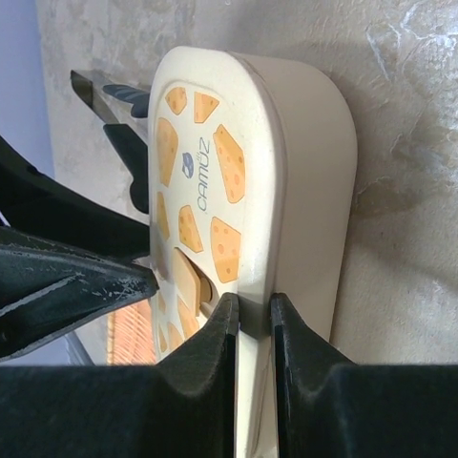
For the fingertips to be even with the cheese-patterned lunch box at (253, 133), the arm must advance three centimetres.
